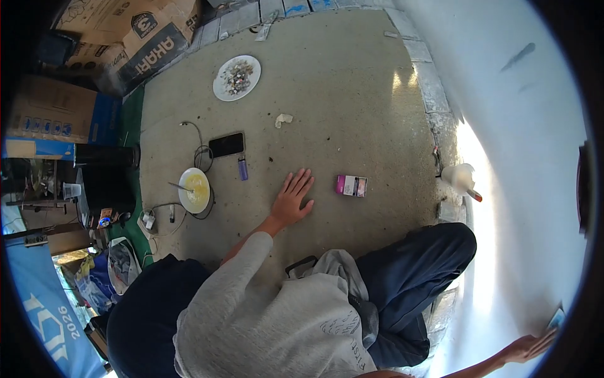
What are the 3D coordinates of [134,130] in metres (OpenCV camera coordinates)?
(-0.895, -0.328, 0.746)

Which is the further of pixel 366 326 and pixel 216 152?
pixel 216 152

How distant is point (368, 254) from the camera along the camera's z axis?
45.0 cm

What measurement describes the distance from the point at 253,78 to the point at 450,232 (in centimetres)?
75.3

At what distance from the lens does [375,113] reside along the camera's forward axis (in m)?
0.53

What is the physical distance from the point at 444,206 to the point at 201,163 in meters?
0.84

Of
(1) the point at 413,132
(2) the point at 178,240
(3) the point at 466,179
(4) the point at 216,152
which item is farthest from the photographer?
(4) the point at 216,152

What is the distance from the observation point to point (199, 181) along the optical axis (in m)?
0.62

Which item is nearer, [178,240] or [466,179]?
[466,179]

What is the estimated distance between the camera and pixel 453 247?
1.049 ft

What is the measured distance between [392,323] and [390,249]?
29.1 cm

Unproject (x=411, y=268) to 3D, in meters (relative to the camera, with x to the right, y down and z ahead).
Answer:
(0.268, 0.184, 0.369)

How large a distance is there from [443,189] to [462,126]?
230 millimetres

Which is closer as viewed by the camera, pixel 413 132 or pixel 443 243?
pixel 443 243

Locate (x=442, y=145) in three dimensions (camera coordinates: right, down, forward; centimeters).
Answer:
(47.8, -14.7, 49.1)

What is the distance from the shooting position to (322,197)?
57.8 cm

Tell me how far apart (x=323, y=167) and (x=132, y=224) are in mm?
1101

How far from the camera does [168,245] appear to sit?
71.6cm

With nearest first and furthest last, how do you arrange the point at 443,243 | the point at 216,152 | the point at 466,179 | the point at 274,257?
the point at 443,243, the point at 466,179, the point at 274,257, the point at 216,152

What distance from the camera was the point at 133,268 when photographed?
755mm

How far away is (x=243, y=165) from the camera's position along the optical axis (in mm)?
612

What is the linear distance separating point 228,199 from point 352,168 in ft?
1.38

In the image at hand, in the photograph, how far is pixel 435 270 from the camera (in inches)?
13.34
